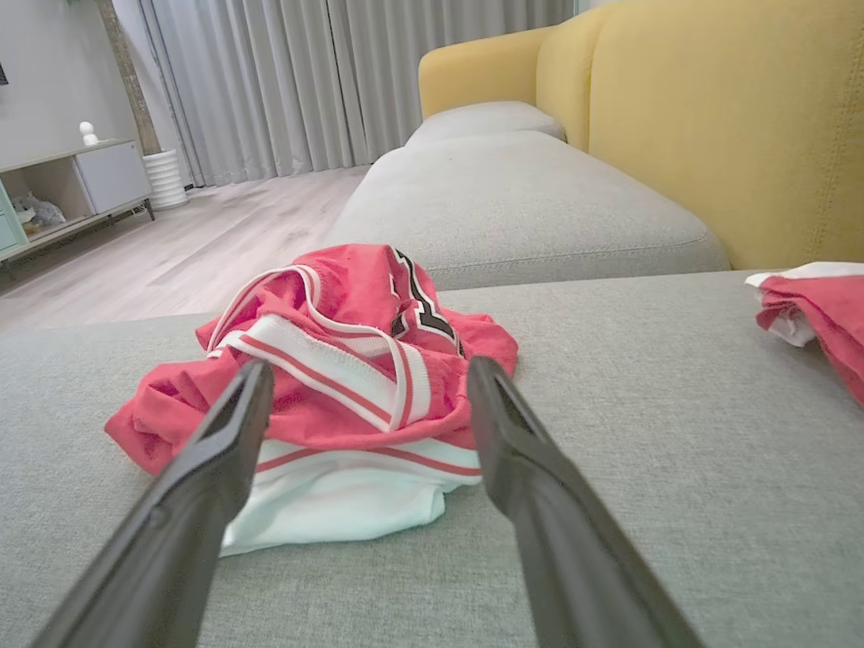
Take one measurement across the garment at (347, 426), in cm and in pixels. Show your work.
Real span ≈ 15.1 cm
Edge pixels: (231, 300), (433, 520)
Span in pixels = √((433 − 231)² + (520 − 300)²) = 299 px
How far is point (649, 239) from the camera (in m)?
0.574
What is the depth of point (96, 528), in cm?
23.8
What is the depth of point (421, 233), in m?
0.665
